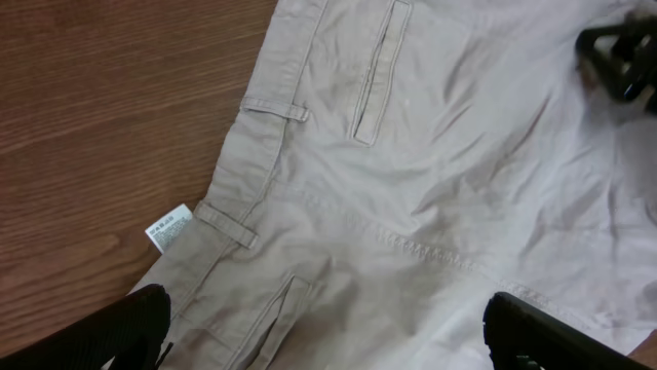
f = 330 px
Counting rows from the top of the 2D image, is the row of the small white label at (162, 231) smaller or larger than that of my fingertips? smaller
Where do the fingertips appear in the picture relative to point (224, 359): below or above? above
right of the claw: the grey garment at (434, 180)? yes
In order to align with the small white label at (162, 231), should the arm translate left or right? left
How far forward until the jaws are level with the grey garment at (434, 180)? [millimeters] 205 millimeters
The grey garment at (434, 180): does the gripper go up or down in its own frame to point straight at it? down
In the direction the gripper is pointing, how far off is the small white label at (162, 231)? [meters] 0.155 meters
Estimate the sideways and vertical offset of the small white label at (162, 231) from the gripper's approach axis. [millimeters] left 135 millimeters, then down 80 millimeters
